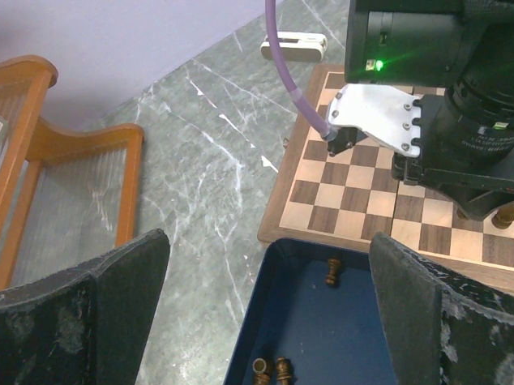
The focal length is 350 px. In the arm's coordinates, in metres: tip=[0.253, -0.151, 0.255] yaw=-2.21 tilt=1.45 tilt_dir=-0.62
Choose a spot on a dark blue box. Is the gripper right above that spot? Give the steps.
Dark blue box: pixel (312, 322)
Where the gripper would land: (322, 340)
Error right in the image ≈ -0.009 m
Error up in the image ≈ 0.018 m
Image right, in the arm's axes = (cos(yaw), sin(yaw)) = (cos(-2.21), sin(-2.21)) = (-0.597, -0.803)
Image up, in the arm's axes = (-sin(yaw), cos(yaw)) = (0.803, -0.597)
Move = error right * image right + error up * image up = -0.009 * (-0.597, -0.803) + 0.018 * (0.803, -0.597) = (0.020, -0.004) m
Goal = tip + move = (0.253, -0.151) + (0.020, -0.004) = (0.273, -0.155) m
Distance to move = sqrt(0.020^2 + (-0.004)^2) = 0.02040 m
Lined up (within 0.02 m)? 0.02040 >= 0.02, so no
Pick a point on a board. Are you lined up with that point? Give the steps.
Board: pixel (339, 202)
Where the gripper would land: (322, 340)
Error right in the image ≈ 0.030 m
Error up in the image ≈ 0.143 m
Image right, in the arm's axes = (cos(yaw), sin(yaw)) = (cos(-2.21), sin(-2.21)) = (-0.597, -0.803)
Image up, in the arm's axes = (-sin(yaw), cos(yaw)) = (0.803, -0.597)
Move = error right * image right + error up * image up = 0.030 * (-0.597, -0.803) + 0.143 * (0.803, -0.597) = (0.097, -0.109) m
Goal = tip + move = (0.253, -0.151) + (0.097, -0.109) = (0.350, -0.260) m
Distance to move = sqrt(0.097^2 + (-0.109)^2) = 0.146 m
Lined up (within 0.02 m)? 0.146 >= 0.02, so no
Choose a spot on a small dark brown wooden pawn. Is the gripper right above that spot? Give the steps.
Small dark brown wooden pawn: pixel (334, 263)
Where the gripper would land: (322, 340)
Error right in the image ≈ 0.019 m
Error up in the image ≈ 0.074 m
Image right, in the arm's axes = (cos(yaw), sin(yaw)) = (cos(-2.21), sin(-2.21)) = (-0.597, -0.803)
Image up, in the arm's axes = (-sin(yaw), cos(yaw)) = (0.803, -0.597)
Move = error right * image right + error up * image up = 0.019 * (-0.597, -0.803) + 0.074 * (0.803, -0.597) = (0.048, -0.059) m
Goal = tip + move = (0.253, -0.151) + (0.048, -0.059) = (0.301, -0.210) m
Distance to move = sqrt(0.048^2 + (-0.059)^2) = 0.076 m
Lined up (within 0.02 m)? 0.076 >= 0.02, so no
